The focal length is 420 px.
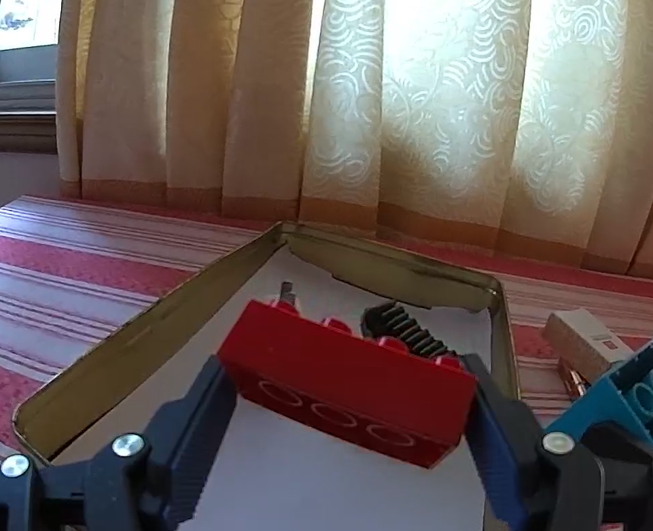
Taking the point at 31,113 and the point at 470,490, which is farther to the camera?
the point at 31,113

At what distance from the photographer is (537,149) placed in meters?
0.461

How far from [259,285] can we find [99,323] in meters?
0.128

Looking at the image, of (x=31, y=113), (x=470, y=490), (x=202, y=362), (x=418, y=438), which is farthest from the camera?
(x=31, y=113)

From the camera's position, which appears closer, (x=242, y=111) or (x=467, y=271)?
(x=467, y=271)

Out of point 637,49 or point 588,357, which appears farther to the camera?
point 637,49

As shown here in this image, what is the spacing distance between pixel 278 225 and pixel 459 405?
277 mm

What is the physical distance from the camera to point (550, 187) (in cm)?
47.4

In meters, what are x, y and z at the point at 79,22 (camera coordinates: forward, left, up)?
(0.373, 0.303, 0.289)

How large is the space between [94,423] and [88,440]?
0.014m

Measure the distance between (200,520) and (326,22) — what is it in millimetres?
427

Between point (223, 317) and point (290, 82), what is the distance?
0.264 meters

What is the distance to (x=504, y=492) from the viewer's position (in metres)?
0.071

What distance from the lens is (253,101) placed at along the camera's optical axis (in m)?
0.418

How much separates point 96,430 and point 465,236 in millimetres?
457

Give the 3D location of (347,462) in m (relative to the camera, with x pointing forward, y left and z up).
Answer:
(0.193, -0.010, -0.100)

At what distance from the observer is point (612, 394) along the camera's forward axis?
0.096 m

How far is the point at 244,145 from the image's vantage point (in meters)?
0.442

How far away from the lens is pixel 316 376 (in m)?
0.095

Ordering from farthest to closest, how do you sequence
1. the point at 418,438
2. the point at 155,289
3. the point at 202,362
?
1. the point at 155,289
2. the point at 202,362
3. the point at 418,438

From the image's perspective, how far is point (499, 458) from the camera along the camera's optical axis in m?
0.076

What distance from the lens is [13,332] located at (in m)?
0.231

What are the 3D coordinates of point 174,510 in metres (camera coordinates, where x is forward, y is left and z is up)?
(0.067, 0.030, -0.048)
